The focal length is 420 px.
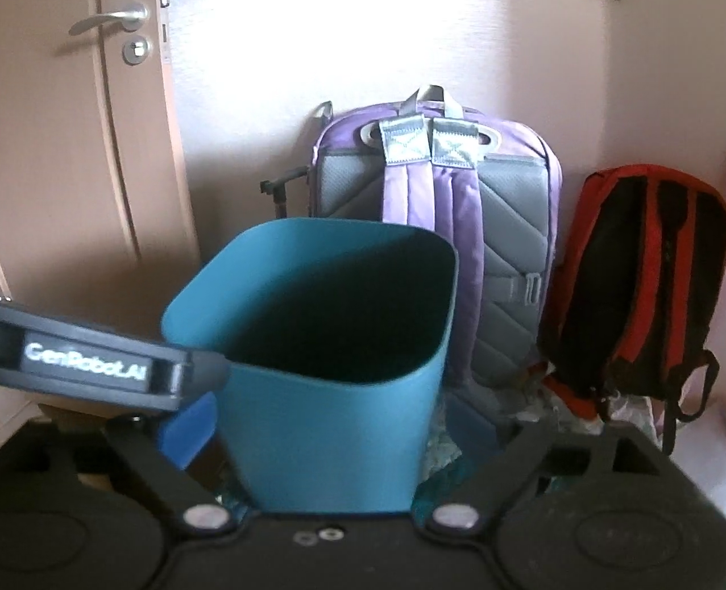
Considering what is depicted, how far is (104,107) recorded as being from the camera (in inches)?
24.27

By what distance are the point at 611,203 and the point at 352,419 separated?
1.519 feet

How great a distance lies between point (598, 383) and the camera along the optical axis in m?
0.556

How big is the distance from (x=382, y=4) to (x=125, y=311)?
80.4 centimetres

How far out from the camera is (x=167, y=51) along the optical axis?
1.907ft

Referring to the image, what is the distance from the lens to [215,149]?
0.739 m

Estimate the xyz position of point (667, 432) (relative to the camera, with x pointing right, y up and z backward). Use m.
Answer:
(0.486, -0.212, -0.523)

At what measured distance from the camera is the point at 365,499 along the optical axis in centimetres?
35.0

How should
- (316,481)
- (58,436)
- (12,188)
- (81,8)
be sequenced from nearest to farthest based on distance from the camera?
1. (58,436)
2. (316,481)
3. (81,8)
4. (12,188)

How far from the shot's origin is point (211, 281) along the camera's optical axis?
37.7 centimetres

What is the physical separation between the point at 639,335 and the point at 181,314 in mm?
575

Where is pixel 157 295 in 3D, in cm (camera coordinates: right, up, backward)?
(-42.6, -0.1, -81.7)

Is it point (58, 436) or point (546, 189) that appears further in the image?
point (546, 189)

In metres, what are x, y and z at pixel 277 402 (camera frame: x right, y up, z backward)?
(-0.057, -0.072, -0.275)

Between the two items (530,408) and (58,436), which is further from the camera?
(530,408)

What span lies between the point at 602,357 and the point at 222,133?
0.738 m

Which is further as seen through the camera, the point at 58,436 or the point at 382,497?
the point at 382,497

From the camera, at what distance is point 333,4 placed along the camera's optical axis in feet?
1.806

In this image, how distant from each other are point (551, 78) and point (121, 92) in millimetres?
695

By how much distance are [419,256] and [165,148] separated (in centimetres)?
50.1

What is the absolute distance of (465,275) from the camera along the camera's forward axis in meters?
0.471

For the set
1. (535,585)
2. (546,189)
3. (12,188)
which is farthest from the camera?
(12,188)

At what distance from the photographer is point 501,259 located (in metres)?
0.480
